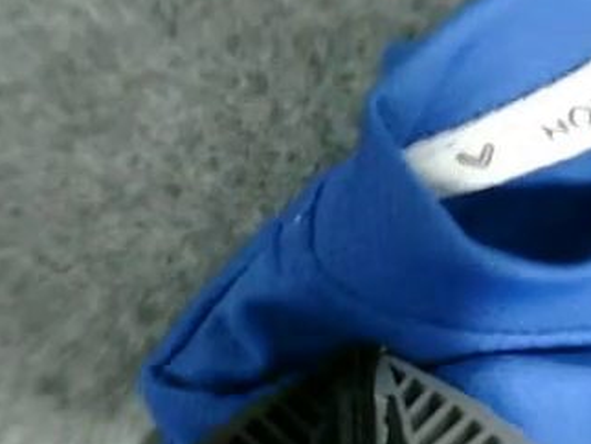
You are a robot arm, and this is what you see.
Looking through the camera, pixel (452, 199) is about 0.116m away.
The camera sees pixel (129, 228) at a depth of 0.126m.
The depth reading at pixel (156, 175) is 0.126m.
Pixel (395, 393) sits 0.113m from the camera.
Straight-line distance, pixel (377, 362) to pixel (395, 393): 0.011m.
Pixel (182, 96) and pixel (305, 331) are 0.039m apart.
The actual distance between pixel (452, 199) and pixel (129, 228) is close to 0.047m.
